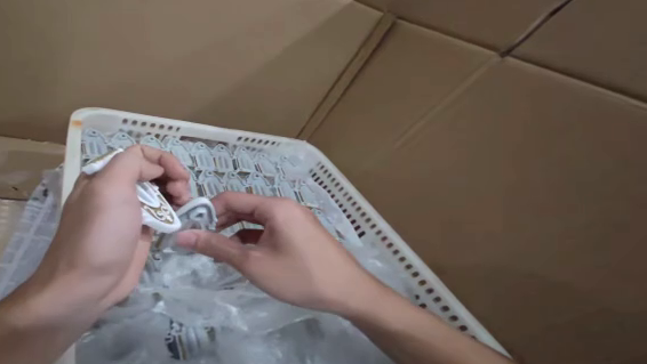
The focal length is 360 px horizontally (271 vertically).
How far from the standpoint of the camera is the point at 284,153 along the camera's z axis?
25.77 inches

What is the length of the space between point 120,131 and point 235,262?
1.220ft

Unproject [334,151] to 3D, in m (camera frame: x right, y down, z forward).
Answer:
(0.016, -0.079, 0.741)

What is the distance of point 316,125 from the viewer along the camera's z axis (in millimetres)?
719

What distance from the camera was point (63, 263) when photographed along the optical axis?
0.480 ft

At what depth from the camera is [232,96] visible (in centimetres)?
63.2

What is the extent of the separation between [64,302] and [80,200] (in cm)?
6.4

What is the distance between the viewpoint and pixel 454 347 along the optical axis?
0.247 metres

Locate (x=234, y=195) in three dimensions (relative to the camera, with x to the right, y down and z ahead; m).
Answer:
(-0.064, 0.013, 0.256)

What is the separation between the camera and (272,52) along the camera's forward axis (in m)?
0.619

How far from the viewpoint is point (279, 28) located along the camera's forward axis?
23.66 inches

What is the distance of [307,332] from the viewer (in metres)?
0.387

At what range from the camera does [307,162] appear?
670 millimetres

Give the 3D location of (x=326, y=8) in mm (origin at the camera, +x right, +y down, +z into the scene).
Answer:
(2, -382, 614)
